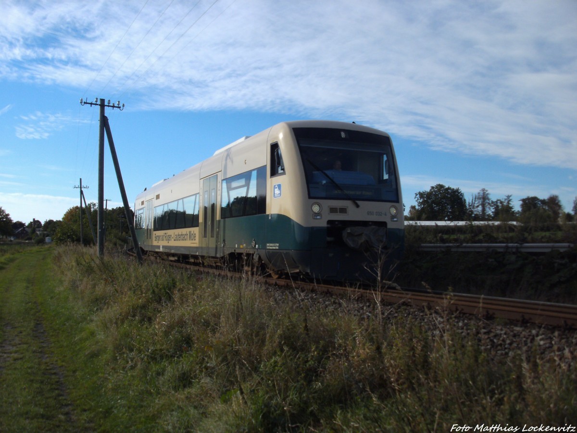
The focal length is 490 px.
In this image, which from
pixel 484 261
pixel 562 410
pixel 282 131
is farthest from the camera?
pixel 484 261

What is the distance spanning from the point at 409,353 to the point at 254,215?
697 cm

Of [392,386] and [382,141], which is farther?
[382,141]

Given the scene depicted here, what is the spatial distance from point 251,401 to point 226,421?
282 mm

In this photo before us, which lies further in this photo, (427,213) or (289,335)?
(427,213)

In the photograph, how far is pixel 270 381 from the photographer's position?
181 inches

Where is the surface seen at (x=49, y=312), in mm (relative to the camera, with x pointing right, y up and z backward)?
(-5995, -2397, -12336)

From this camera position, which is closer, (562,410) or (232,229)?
(562,410)

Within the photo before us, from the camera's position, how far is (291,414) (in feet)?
13.8

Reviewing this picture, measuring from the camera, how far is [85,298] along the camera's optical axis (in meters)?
11.4

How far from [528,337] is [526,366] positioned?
1.64 m

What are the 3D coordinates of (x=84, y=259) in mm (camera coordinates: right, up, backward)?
(-7447, -1553, -17922)

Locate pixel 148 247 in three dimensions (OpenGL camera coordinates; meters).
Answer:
(-6.54, -1.45, -22.94)

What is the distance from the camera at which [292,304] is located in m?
6.58

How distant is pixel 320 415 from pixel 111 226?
58633mm

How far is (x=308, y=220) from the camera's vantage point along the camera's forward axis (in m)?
8.95

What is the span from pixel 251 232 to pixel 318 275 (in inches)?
91.3

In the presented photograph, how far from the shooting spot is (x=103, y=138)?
73.3ft

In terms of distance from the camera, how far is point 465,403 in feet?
11.1

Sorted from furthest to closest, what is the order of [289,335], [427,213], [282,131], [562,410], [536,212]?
[427,213] > [536,212] > [282,131] > [289,335] > [562,410]

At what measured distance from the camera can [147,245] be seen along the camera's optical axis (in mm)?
23062

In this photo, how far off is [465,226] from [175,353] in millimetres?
12428

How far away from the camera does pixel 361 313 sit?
620 cm
